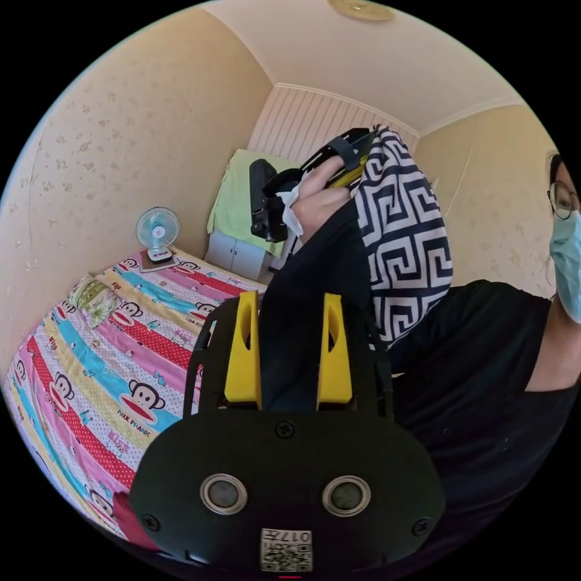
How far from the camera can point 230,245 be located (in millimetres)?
2045

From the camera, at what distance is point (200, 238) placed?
188.8 cm

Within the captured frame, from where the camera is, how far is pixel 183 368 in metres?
0.648

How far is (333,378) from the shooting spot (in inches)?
2.69

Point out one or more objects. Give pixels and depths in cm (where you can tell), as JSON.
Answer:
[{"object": "small fan", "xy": [158, 233], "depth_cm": 97.6}, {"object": "striped cartoon sheet", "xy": [90, 364]}, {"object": "black short sleeve", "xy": [315, 272]}, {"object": "green cloth", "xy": [234, 203], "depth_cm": 179.9}]

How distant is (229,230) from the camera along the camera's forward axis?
1940 millimetres

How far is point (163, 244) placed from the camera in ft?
3.531

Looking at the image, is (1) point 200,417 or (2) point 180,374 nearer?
(1) point 200,417

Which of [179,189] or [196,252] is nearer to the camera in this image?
[179,189]

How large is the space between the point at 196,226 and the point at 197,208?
21.4 centimetres

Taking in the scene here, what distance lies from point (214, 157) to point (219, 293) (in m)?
1.564

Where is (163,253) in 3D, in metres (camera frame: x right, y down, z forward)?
(-1.113, -0.366, 1.171)

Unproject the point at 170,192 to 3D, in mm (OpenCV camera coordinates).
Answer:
(-1112, -939, 1125)

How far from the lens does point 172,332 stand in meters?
0.767

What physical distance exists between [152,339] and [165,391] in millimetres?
298

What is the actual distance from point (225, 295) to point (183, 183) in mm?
1216

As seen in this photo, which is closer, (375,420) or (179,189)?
(375,420)

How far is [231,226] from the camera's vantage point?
1.916m
